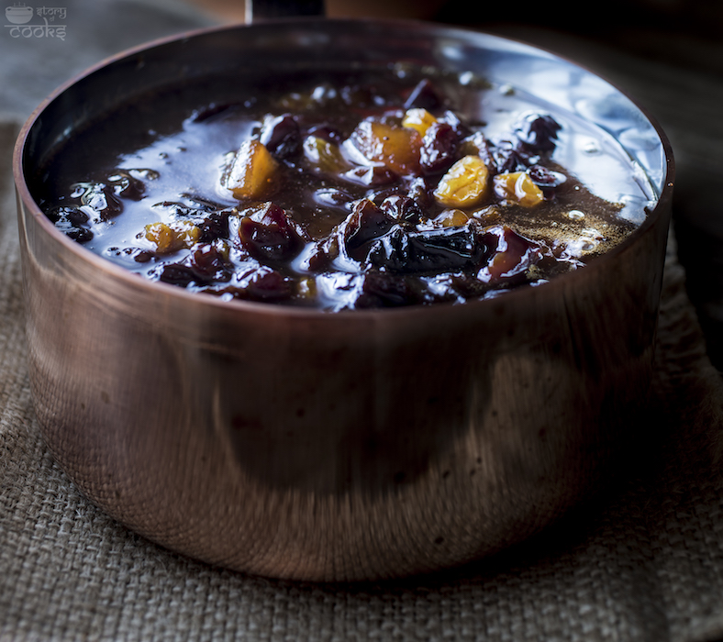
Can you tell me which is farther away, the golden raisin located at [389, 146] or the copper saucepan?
The golden raisin.
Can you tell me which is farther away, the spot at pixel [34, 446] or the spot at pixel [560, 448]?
The spot at pixel [34, 446].
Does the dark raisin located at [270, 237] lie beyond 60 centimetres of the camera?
no
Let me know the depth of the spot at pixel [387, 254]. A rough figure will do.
I'd estimate 26 centimetres.
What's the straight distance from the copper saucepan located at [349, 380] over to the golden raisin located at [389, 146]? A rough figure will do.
The distance is about 10 centimetres.
